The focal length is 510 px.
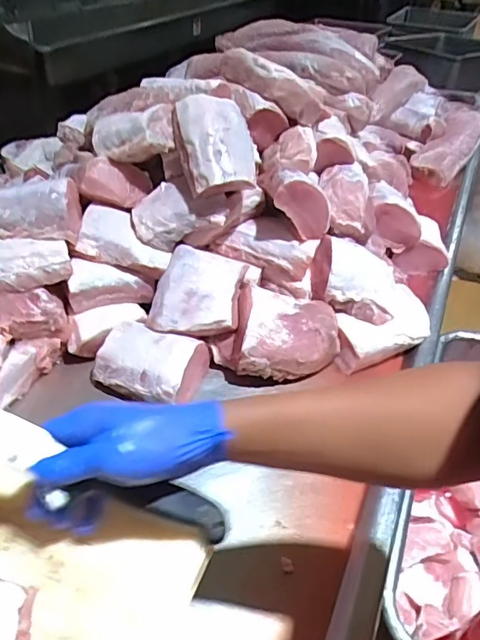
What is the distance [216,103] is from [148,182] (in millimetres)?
185

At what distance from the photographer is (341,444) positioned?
37.4 centimetres

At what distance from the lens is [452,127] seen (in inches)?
55.67

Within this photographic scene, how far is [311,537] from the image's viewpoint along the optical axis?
0.610 metres

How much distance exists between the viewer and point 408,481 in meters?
0.376

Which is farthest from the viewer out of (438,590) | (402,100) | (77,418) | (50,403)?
(402,100)

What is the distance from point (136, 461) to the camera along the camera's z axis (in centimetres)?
34.4

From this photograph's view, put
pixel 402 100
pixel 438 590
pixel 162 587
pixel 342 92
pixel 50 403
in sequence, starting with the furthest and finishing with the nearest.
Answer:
1. pixel 402 100
2. pixel 342 92
3. pixel 438 590
4. pixel 50 403
5. pixel 162 587

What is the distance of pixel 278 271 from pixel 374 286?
162 mm

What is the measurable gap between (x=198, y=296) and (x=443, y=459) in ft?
1.612

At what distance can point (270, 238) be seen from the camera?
86.3 centimetres

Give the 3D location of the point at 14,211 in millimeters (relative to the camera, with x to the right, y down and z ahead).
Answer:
(-339, -163, 760)

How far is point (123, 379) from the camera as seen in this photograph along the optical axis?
74.0 cm

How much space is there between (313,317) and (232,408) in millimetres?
439

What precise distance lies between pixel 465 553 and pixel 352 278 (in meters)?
0.737

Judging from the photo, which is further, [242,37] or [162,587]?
[242,37]

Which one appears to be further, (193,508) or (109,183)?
(109,183)

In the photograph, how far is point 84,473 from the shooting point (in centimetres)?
35.1

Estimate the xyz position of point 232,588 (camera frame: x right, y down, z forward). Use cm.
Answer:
(-0.8, 29.3, 55.1)

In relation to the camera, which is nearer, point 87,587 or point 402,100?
point 87,587

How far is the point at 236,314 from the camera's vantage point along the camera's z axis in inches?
30.88

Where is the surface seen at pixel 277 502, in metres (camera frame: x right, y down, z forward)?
(0.046, 0.226, 0.627)

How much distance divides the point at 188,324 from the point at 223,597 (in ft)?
1.230
